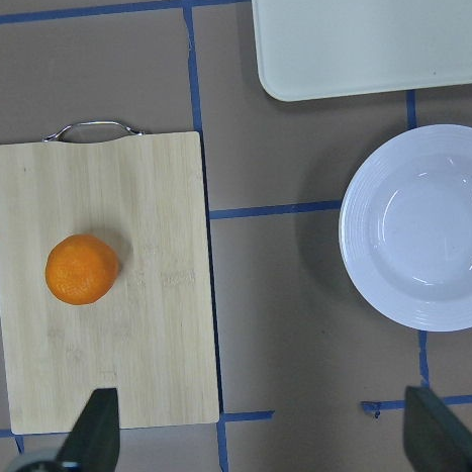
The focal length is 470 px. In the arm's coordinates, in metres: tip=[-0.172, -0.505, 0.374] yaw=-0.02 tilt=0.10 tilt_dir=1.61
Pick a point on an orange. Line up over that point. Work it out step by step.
Orange: at (82, 270)
Going straight down, the gripper lands at: (237, 276)
Offset right in the picture ~ -0.154 m
Offset up in the picture ~ 0.018 m
Picture right, in the arm's axes = (cos(yaw), sin(yaw)) = (cos(-0.02), sin(-0.02)) = (1.000, -0.020)
Picture up, in the arm's axes = (-sin(yaw), cos(yaw)) = (0.020, 1.000)
Move = offset right * picture right + offset up * picture up = -0.154 * (1.000, -0.020) + 0.018 * (0.020, 1.000) = (-0.154, 0.021) m
Target = tip + move = (-0.172, -0.505) + (-0.154, 0.021) = (-0.326, -0.484) m
Length of the move = sqrt((-0.154)**2 + 0.021**2) = 0.155 m
Lined up to begin with (within 0.02 m)? 0.155 >= 0.02, so no
